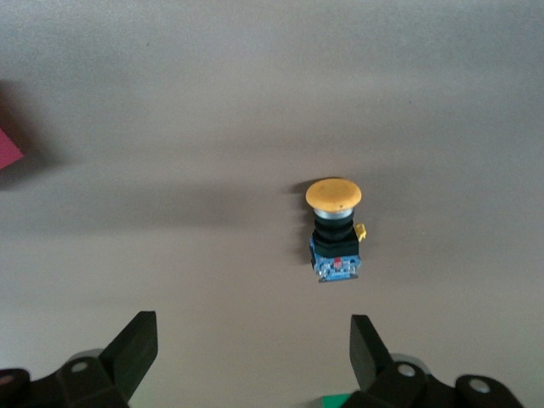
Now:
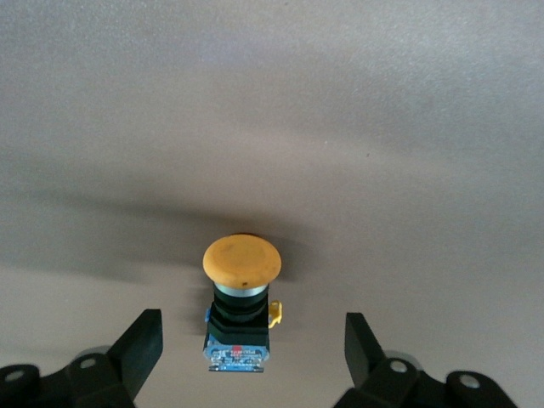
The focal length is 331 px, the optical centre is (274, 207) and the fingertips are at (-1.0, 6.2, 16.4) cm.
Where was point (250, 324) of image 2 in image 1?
[345, 240]
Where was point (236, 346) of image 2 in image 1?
[337, 258]
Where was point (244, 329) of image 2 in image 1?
[341, 244]
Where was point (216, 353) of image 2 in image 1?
[323, 266]
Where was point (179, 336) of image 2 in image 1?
[289, 267]
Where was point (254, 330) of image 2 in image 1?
[348, 243]
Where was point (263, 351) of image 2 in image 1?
[356, 260]
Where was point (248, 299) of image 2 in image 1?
[342, 220]
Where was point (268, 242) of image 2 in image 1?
[349, 181]
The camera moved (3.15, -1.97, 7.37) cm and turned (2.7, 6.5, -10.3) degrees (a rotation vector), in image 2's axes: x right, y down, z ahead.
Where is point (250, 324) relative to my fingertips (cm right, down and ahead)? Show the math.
Match in image 1: (345, 240)
Lens distortion: small
Without the rotation = (345, 240) rotated by (-2.7, -6.5, 10.3) degrees = (299, 264)
Parallax in y = 264 − 324 = -60 px
Pixels from centre = 264 − 207 = 57 px
Depth = (focal length × move down − pixels from centre × move ahead) ÷ parallax = (331 × (-1.97) − 57 × 7.37) ÷ (-60) = (-652.07 − 420.09) ÷ (-60) = -1072.16 ÷ (-60) = 17.9 cm
Right of the camera = (x − centre x) × depth ÷ focal length = (250 − 274) × 17.9 ÷ 331 = -1.3 cm
Down from the camera = (y − centre y) × depth ÷ focal length = (324 − 207) × 17.9 ÷ 331 = 6.3 cm
Offset = (right, down, depth) − fingertips = (-1.3, 6.3, 17.9) − (-1.0, 6.2, 16.4) = (-0.3, 0.1, 1.5) cm
Would the fingertips close on that exact spot? maybe
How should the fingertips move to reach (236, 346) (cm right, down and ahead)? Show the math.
Match in image 1: (337, 258)
Lens distortion: small
Without the rotation = (337, 258) rotated by (-2.7, -6.5, 10.3) degrees = (288, 280)
Parallax in y = 280 − 346 = -66 px
Pixels from centre = 280 − 207 = 73 px
Depth = (focal length × move down − pixels from centre × move ahead) ÷ parallax = (331 × (-1.97) − 73 × 7.37) ÷ (-66) = (-652.07 − 538.01) ÷ (-66) = -1190.08 ÷ (-66) = 18.0 cm
Right of the camera = (x − centre x) × depth ÷ focal length = (236 − 274) × 18.0 ÷ 331 = -2.1 cm
Down from the camera = (y − centre y) × depth ÷ focal length = (346 − 207) × 18.0 ÷ 331 = 7.6 cm
Offset = (right, down, depth) − fingertips = (-2.1, 7.6, 18.0) − (-1.0, 6.2, 16.4) = (-1.1, 1.4, 1.6) cm
Would the fingertips close on that exact spot? maybe
